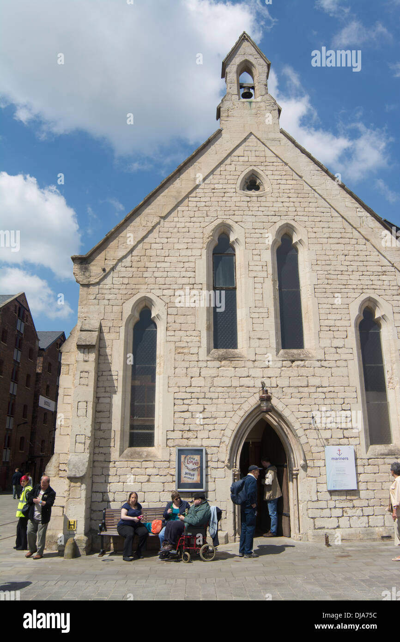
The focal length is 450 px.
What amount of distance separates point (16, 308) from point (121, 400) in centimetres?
2706

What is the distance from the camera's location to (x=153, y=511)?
937 cm

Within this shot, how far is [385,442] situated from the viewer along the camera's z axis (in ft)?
34.6

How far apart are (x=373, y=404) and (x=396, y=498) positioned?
2965mm

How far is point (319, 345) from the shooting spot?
10.7 metres

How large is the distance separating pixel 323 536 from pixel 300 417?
2536 mm

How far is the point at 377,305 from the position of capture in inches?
443

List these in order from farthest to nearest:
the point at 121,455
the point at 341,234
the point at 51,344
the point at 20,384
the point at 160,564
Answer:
the point at 51,344
the point at 20,384
the point at 341,234
the point at 121,455
the point at 160,564

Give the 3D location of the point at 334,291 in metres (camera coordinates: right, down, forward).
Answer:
(3.38, -0.74, 11.17)

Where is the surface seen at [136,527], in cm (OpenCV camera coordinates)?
(-123, 400, 863)

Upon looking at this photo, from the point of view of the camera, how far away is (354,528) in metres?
9.72

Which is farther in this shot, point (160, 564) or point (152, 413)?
point (152, 413)

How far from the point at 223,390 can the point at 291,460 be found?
7.27ft

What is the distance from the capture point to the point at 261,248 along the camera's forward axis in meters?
11.4

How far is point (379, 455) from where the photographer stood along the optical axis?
402 inches

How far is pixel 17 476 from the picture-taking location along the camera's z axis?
23.9 meters

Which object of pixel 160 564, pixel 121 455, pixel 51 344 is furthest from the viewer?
pixel 51 344

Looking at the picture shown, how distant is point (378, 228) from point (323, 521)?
24.3 ft

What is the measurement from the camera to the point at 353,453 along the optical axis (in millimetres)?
10094

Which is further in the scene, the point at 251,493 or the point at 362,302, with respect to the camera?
the point at 362,302

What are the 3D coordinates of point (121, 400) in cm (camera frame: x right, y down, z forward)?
(-179, 182, 1016)

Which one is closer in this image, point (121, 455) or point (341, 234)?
point (121, 455)
